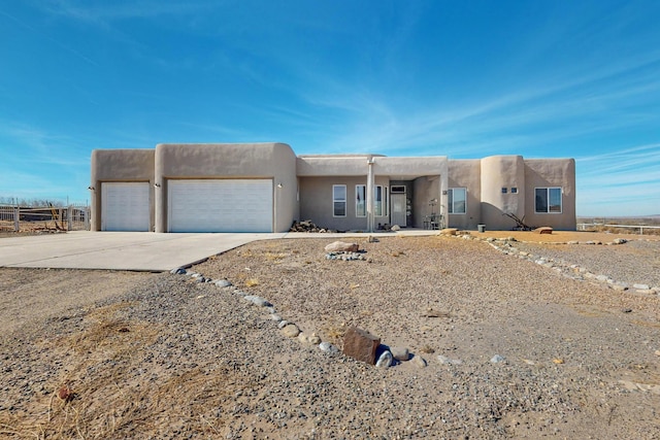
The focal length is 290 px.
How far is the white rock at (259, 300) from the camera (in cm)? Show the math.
Edge pixels: (243, 297), (271, 305)
Real span ≈ 41.1 cm
Span in pixels = sqrt((271 - 243)^2 + (305 - 297)^2) = 29 px
Depth = focal length * real span / span in pixels = 290 * 41.1 / 29 = 411.0 cm
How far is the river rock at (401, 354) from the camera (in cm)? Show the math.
Edge pixels: (391, 353), (410, 353)
Real span ≈ 18.0 cm
Span in pixels = 410 - 391 = 19 px
Depth = focal length * real span / span in pixels = 290 * 18.0 / 19 = 274.7 cm
